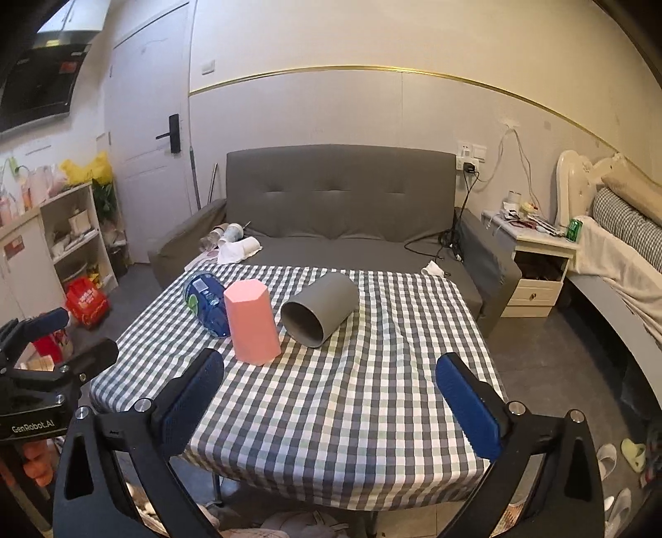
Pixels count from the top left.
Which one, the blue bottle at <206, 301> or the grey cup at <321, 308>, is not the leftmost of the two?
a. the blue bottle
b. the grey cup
b
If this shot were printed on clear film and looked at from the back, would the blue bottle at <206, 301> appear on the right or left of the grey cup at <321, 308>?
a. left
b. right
b
